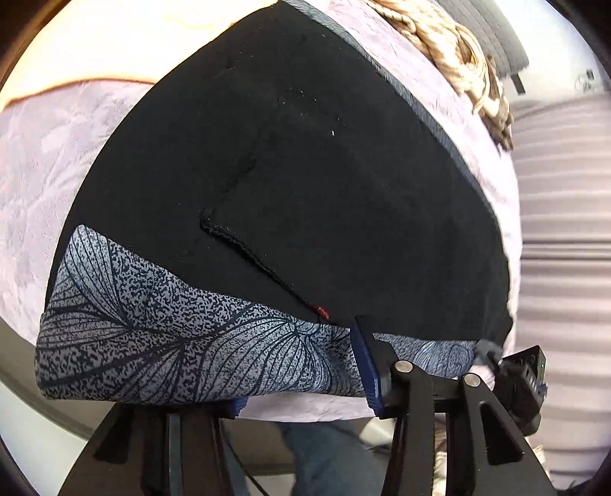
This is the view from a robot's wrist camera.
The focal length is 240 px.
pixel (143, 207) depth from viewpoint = 10cm
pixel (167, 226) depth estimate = 11cm
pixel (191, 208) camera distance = 11cm
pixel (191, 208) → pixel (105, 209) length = 5cm
